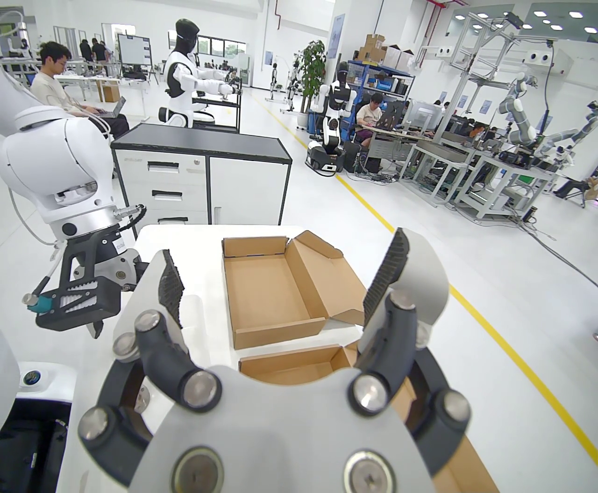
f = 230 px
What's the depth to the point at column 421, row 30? about 5.19 m
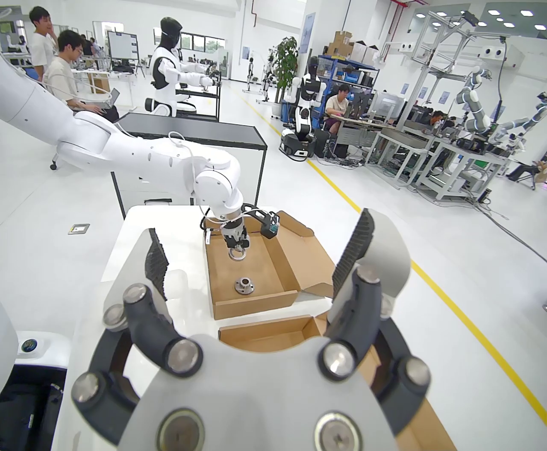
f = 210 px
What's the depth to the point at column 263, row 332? about 0.45 m
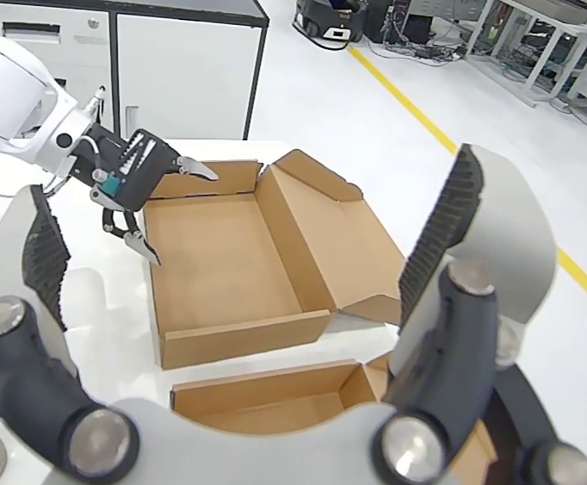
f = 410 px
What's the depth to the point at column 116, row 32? about 0.86 m
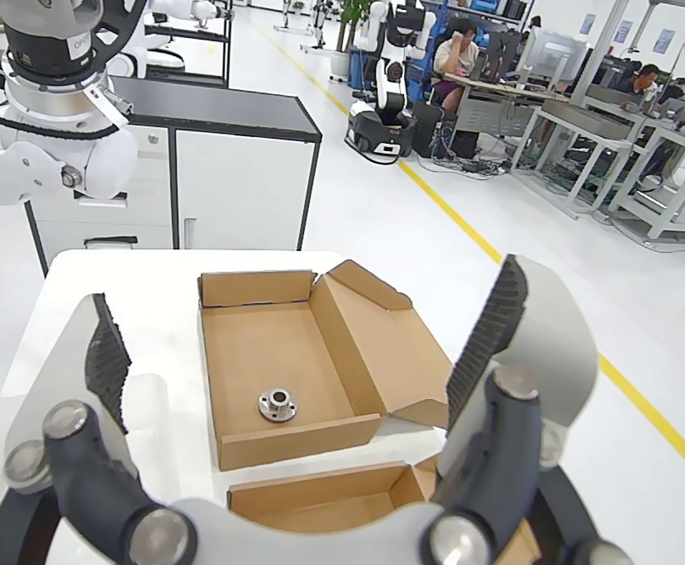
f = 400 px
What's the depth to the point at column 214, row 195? about 1.03 m
